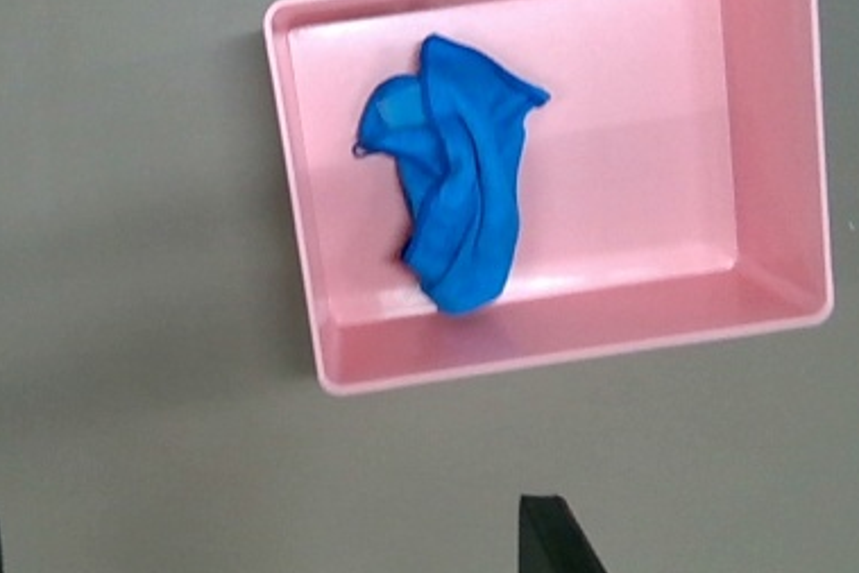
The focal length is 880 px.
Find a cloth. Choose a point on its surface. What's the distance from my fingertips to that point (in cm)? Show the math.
Where the fingertips would meet: at (260, 515), depth ≈ 16.4 cm
Cloth: at (452, 118), depth ≈ 59.3 cm
Forward = object depth - fingertip depth = 59.3 - 16.4 = 42.9 cm
Right of the fingertips ≈ 10.1 cm
Down from the fingertips ≈ -11.2 cm
Straight-line distance = √(forward² + right² + down²) = √(42.9² + 10.1² + (-11.2)²) = 45.5 cm
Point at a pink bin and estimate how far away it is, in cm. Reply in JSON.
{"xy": [672, 180], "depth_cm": 61.8}
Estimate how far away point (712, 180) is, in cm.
61.8
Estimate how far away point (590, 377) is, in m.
0.642
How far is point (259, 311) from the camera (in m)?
0.632
